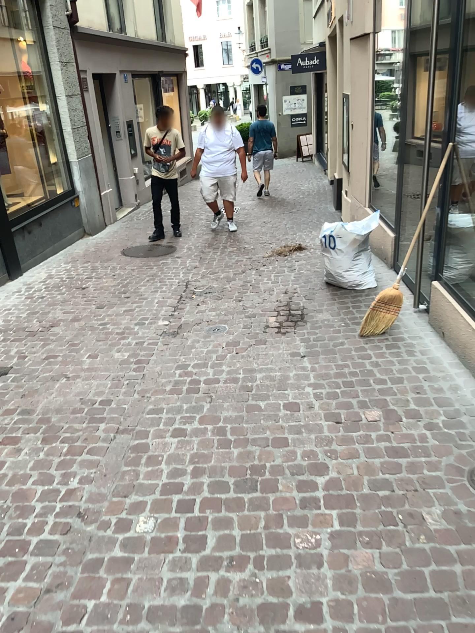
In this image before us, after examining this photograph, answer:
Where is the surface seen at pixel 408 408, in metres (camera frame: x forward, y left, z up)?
(2.82, -0.92, -0.53)

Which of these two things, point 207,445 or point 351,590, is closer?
point 351,590

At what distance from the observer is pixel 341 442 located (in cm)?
259

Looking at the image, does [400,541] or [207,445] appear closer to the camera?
[400,541]

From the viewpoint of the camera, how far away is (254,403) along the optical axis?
3016 millimetres

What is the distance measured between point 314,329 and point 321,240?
1.03m

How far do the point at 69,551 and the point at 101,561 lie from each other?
0.15 metres

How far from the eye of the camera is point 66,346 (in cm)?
401

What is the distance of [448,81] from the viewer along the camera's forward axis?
3359mm

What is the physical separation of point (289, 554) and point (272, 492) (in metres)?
0.35

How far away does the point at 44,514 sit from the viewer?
227 centimetres

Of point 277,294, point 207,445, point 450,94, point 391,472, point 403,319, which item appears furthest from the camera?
point 277,294

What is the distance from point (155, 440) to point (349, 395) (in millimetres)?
1105

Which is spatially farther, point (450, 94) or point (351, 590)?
point (450, 94)

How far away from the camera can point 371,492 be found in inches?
88.4

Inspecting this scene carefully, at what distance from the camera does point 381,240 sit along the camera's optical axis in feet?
15.1

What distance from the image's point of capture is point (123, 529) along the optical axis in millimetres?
2156

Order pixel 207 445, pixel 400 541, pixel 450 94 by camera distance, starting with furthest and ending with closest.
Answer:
pixel 450 94, pixel 207 445, pixel 400 541

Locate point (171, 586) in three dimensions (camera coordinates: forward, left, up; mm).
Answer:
(1874, 233, -981)

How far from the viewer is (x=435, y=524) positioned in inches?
80.5

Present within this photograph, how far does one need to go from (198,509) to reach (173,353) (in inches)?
64.7

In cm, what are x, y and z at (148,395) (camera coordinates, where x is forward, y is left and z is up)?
(320, 53, -52)

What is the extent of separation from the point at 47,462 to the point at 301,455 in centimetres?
125
